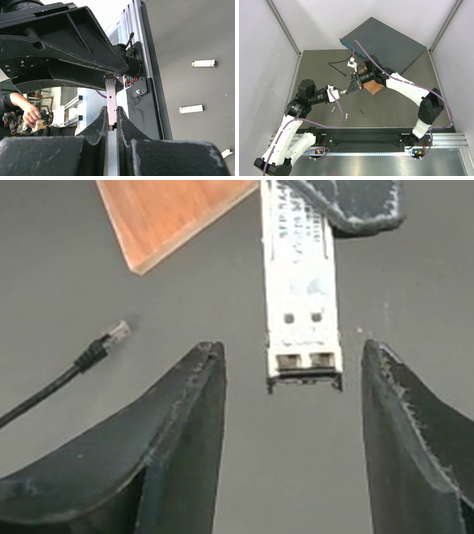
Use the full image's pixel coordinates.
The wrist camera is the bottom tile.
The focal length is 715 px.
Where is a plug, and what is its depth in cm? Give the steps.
Pixel: (90, 355)
Endpoints: (78, 365), (128, 326)
Size in pixels = √((128 − 78)² + (365 − 326)²) = 63 px
Actual size ≈ 4.3 cm
Distance from the camera = focal length × actual size / size in pixels = 715 × 4.3 / 63 = 48.8 cm
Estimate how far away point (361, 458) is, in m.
0.400
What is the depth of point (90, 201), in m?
0.552
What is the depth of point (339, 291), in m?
0.433
